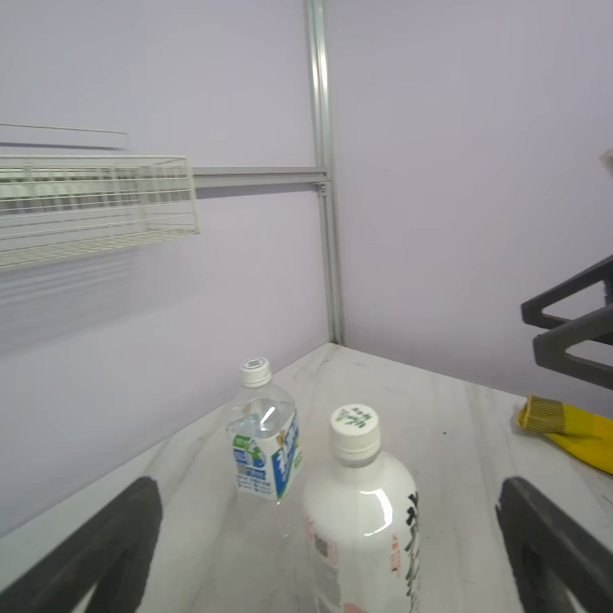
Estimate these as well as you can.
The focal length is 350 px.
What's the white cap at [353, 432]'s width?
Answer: 29 millimetres
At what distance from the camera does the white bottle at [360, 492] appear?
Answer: The camera is 200 millimetres from the white bottle at [360, 492].
